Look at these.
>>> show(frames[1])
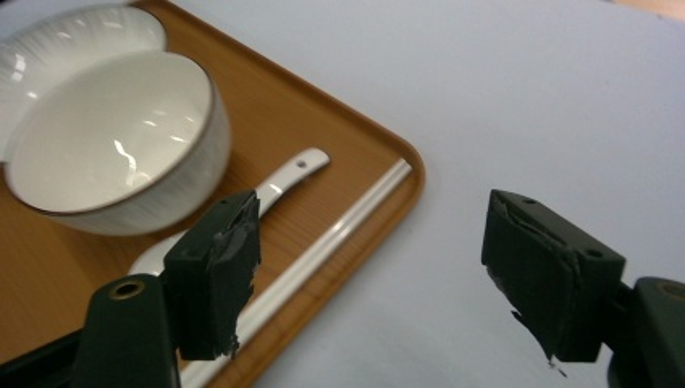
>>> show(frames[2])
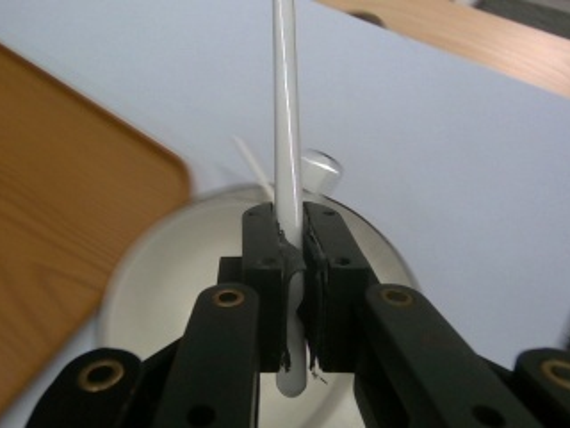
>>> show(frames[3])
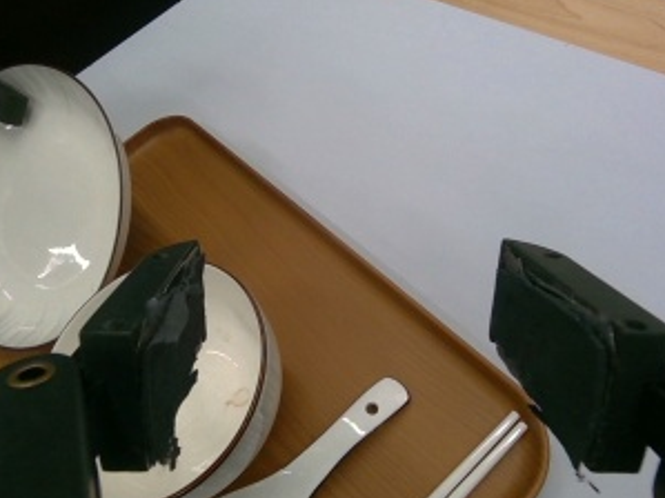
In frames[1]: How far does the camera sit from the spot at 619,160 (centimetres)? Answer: It's 21.3 centimeters away.
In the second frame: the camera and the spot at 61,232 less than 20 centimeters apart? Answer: No
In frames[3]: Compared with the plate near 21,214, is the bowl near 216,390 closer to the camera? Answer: Yes
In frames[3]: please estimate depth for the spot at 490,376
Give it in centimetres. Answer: About 23.4 centimeters.
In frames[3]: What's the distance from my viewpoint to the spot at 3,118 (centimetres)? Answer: Depth: 30.9 centimeters.
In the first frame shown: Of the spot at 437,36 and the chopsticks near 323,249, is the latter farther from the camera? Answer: No
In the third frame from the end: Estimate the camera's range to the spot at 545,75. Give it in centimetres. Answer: It's about 25.5 centimeters away.
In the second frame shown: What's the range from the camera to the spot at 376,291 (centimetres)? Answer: I'd estimate 7.5 centimeters.
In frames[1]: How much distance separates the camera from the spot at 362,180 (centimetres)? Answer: 22.5 centimeters.
